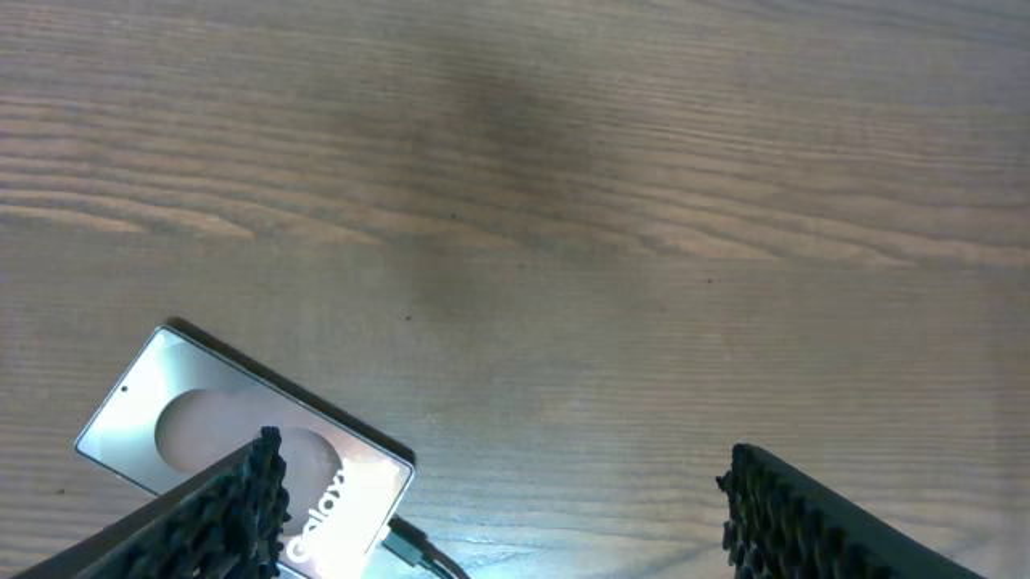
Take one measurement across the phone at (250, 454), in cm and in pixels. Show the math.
True span ≈ 16.3 cm
Opposite edges: (120, 378), (384, 534)
Apparent span = sqrt((384 - 120)^2 + (534 - 378)^2) = 307 px
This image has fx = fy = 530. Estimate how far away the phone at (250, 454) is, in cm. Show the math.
Distance = focal length * true span / apparent span = 530 * 16.3 / 307 = 28.1 cm
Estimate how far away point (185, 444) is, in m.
0.276
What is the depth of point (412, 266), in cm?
32.0
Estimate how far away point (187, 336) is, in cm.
28.4
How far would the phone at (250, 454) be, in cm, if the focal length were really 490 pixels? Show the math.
Distance = focal length * true span / apparent span = 490 * 16.3 / 307 = 26.0 cm
